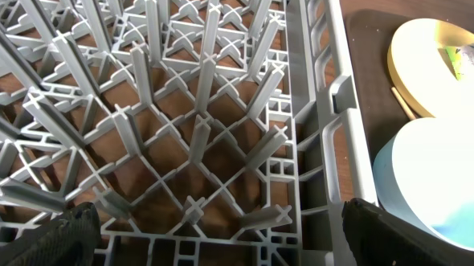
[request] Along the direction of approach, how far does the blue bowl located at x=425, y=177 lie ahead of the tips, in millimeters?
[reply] about 159 mm
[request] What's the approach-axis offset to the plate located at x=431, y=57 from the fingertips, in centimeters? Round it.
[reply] about 29 cm
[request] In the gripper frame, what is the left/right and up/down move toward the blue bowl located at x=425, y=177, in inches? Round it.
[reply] right 9 in, down 4 in
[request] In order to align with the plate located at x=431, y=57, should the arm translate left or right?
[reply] right
